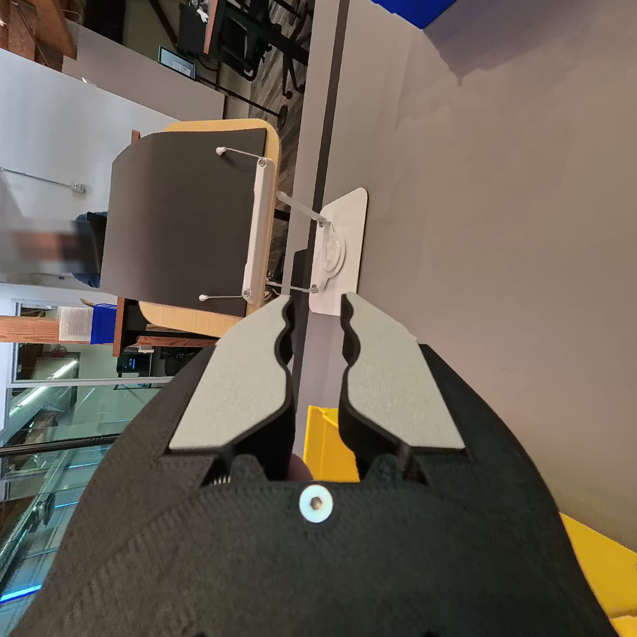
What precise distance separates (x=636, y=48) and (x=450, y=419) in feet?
1.058

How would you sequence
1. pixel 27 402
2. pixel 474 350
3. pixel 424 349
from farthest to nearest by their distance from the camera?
pixel 27 402, pixel 474 350, pixel 424 349

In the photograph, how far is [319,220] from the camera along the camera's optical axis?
52.4 centimetres

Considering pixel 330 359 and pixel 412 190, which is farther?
pixel 330 359

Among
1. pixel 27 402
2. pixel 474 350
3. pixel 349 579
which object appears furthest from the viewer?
pixel 27 402

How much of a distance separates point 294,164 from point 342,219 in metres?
2.454

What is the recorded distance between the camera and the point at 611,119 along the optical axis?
0.203 m

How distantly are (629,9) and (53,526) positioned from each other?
7450 mm

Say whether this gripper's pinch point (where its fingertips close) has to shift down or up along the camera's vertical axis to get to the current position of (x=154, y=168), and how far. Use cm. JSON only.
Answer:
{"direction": "up", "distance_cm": 25.2}

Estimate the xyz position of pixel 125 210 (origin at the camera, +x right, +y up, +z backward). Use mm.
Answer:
(-371, 208, -513)

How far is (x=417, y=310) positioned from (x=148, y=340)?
8.913 feet

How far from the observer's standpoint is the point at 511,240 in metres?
0.256

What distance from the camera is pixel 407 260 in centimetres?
36.5

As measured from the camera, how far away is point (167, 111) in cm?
476.9

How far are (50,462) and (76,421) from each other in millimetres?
741

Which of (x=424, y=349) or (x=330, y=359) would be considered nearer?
(x=424, y=349)

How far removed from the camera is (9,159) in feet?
10.566

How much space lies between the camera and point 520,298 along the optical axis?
24.5cm

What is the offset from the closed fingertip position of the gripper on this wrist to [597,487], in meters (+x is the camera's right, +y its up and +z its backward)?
(0.202, -0.133, -0.051)

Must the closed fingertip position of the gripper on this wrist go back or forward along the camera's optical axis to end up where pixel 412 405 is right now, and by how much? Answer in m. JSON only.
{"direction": "back", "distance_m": 0.071}

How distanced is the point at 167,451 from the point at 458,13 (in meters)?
0.525

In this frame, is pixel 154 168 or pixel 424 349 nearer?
pixel 424 349

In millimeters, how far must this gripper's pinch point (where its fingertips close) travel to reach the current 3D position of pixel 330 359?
380

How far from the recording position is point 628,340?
7.34 inches

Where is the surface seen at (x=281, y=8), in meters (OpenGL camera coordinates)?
(-0.460, 3.820, -3.293)

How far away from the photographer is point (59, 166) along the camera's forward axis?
11.276 ft

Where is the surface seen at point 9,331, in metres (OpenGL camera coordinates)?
(-2.331, -0.096, -2.014)
